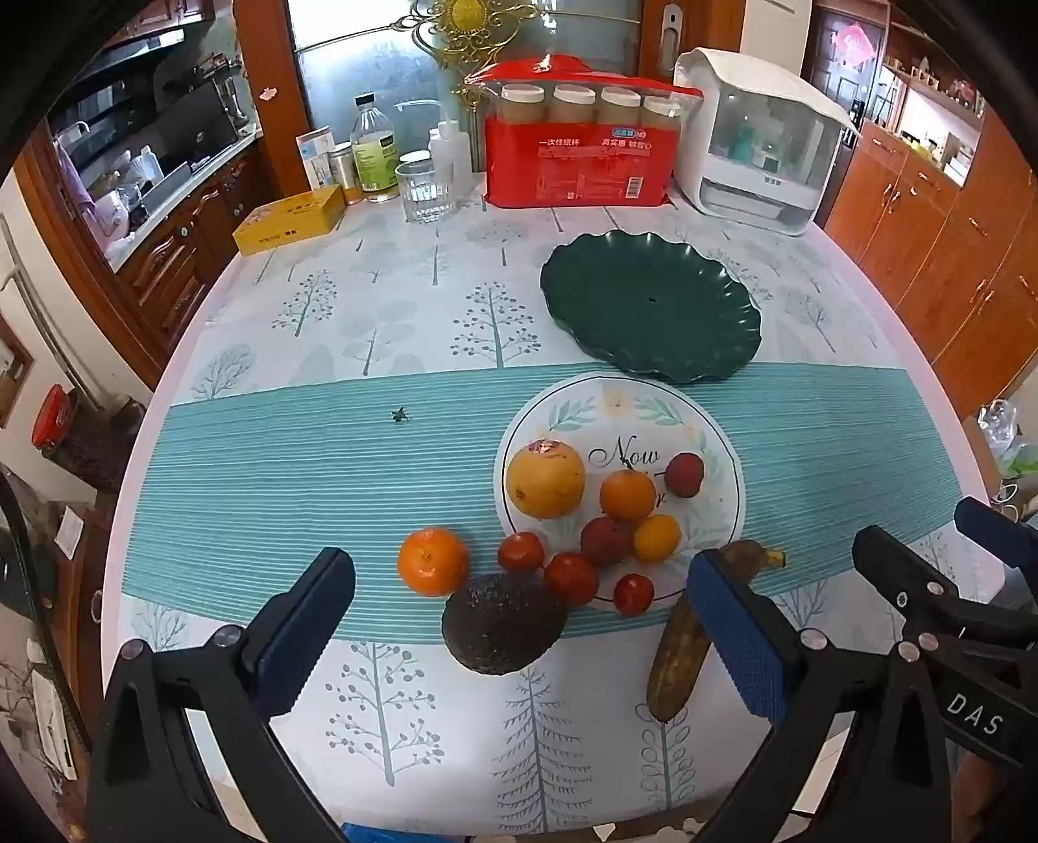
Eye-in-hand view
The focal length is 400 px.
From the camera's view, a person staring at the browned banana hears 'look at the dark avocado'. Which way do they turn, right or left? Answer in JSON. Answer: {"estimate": "left"}
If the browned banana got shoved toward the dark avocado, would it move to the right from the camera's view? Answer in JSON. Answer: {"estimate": "no"}
